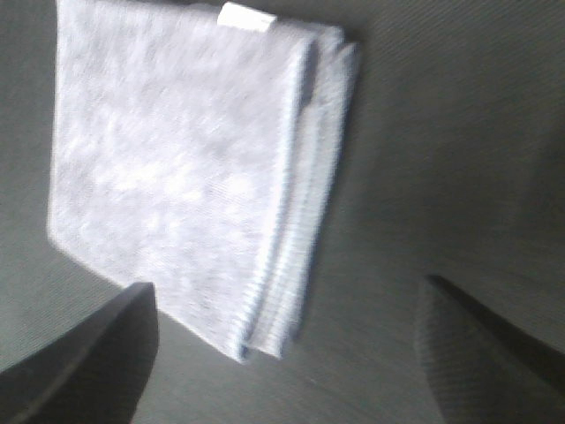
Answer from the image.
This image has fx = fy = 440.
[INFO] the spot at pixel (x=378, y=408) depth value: 8 inches
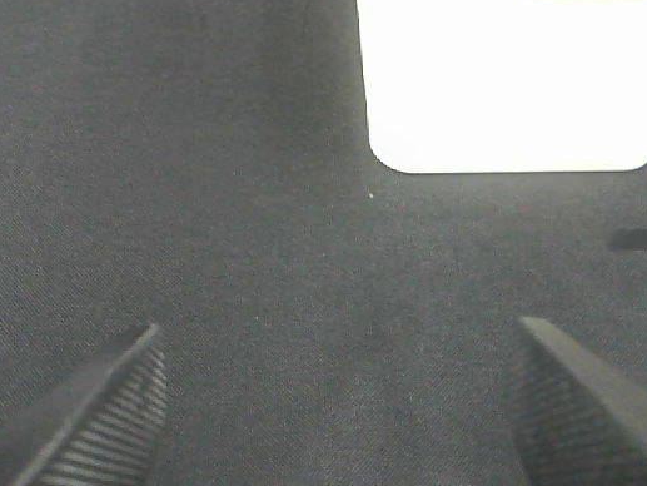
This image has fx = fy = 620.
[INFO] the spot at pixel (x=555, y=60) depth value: 14 inches
